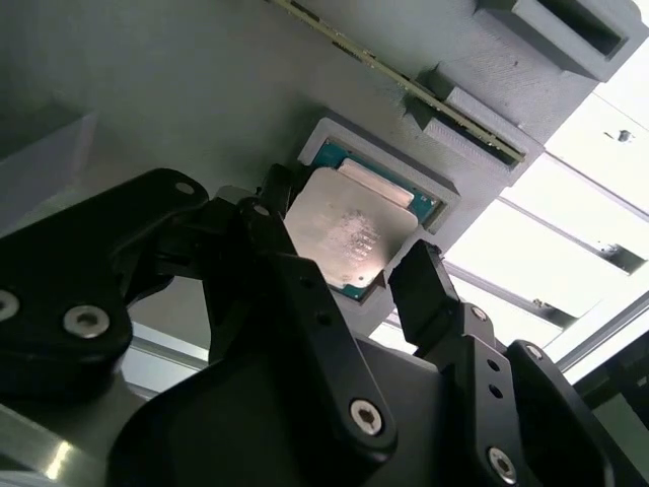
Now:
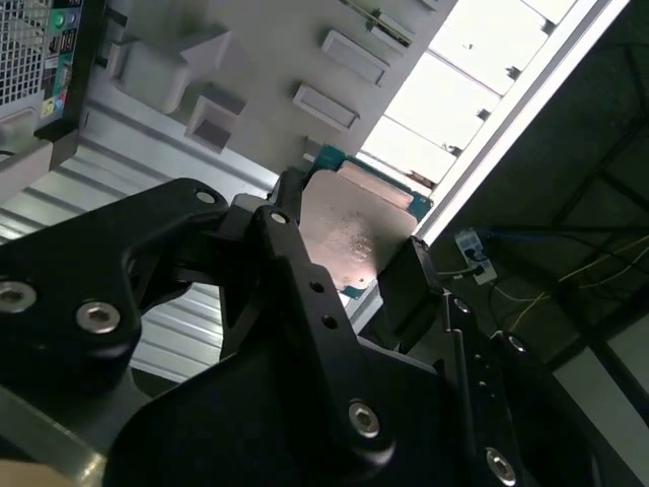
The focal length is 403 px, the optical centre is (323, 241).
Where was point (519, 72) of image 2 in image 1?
out of view
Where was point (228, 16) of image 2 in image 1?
[81, 83]
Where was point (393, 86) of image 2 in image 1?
[458, 223]
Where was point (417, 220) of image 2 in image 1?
moved
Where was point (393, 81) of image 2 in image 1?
[459, 213]
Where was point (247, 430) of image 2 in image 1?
on the gripper
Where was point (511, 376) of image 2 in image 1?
on the gripper
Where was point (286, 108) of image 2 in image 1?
hidden
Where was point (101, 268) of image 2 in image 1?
on the gripper
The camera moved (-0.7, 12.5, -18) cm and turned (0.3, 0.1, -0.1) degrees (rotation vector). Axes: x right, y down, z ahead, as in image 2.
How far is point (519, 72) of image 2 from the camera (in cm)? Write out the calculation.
In image 1: out of view, so can't triangulate
Depth ≈ 34.1 cm
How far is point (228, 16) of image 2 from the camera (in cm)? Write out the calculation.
In image 1: (81, 83)
Lens distortion: small
With the camera's turn undone = (81, 83) rotated by (-0.3, -0.1, 0.1) degrees = (81, 85)
Shift in x = 81 − 228 = -147 px
Pixels from centre = 81 − 323 = -242 px
Depth = (focal length × move right − pixels from centre × move ahead) / shift = (403 × (-0.7) − (-242) × (-18)) / (-147) = (-282.1 − 4356) / (-147) = -4638.1 / (-147) = 31.6 cm
